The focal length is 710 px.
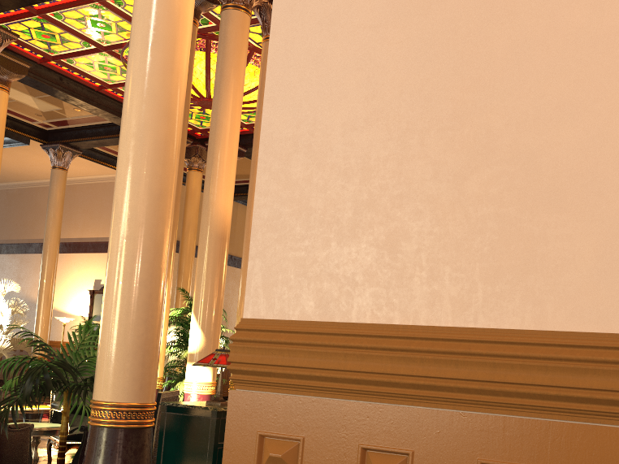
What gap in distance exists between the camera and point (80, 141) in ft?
57.4

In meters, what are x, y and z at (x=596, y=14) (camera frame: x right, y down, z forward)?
(0.66, -0.50, 1.65)

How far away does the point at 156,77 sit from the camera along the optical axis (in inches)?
176

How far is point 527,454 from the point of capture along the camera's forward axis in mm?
1497

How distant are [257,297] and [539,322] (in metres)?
0.81

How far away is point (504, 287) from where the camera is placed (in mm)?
1630

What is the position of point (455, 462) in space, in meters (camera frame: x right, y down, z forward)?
(0.35, 0.54, 1.58)

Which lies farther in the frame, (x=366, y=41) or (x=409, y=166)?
(x=366, y=41)

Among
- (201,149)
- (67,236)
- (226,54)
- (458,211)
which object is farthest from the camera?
(67,236)

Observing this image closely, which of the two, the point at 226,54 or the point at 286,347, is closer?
the point at 286,347

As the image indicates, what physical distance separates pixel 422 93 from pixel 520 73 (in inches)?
10.1

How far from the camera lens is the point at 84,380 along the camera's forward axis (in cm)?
466

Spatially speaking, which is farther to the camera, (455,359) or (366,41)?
(366,41)

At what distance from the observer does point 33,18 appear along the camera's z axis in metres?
12.0

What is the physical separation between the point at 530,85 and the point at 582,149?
0.70 feet

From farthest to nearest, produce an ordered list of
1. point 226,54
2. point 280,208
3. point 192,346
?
point 226,54 > point 192,346 > point 280,208

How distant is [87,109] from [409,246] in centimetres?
1430

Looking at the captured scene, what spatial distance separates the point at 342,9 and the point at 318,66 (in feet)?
0.54

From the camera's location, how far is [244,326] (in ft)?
6.56

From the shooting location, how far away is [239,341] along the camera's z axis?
199 centimetres

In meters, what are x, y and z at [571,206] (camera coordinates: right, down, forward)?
(0.60, -0.06, 1.59)

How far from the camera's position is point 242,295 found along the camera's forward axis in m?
9.15

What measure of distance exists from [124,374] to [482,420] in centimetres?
298
